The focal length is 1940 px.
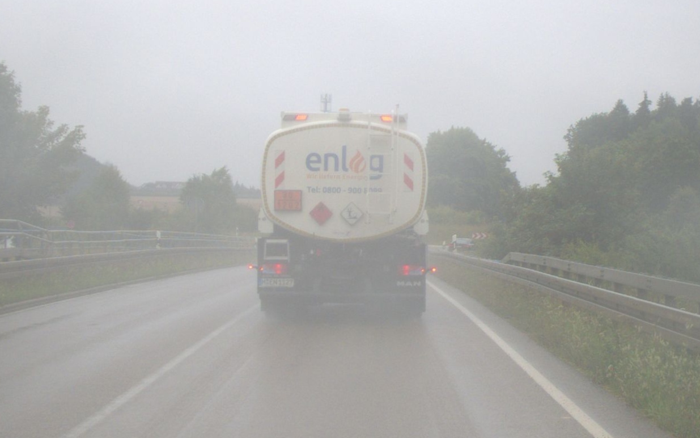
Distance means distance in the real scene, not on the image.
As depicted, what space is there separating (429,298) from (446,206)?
1.33m

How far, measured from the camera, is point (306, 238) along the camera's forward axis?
27.3 meters

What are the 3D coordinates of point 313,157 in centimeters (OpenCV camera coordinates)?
(-51, -86, 2740)

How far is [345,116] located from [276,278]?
2456 millimetres

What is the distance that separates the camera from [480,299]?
27.3 m

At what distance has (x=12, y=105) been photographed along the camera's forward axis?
200 feet

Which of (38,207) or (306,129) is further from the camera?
(38,207)

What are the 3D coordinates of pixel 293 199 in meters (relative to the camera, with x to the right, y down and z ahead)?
(-0.80, -0.27, 27.50)

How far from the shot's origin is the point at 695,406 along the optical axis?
1417 cm

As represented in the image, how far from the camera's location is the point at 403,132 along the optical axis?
27374 mm

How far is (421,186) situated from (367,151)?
0.93 metres

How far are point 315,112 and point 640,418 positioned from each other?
1353 cm

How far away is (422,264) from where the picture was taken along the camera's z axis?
26931 millimetres

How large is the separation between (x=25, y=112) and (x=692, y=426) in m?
49.7

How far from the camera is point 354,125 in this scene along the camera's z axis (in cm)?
2735

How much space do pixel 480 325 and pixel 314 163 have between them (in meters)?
3.25

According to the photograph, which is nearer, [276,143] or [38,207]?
[276,143]

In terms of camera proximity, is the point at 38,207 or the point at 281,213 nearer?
the point at 281,213

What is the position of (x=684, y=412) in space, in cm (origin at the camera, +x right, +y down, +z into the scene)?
(246, 141, 1422)

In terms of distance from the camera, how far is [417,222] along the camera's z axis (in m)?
27.3

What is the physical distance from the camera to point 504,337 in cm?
2727
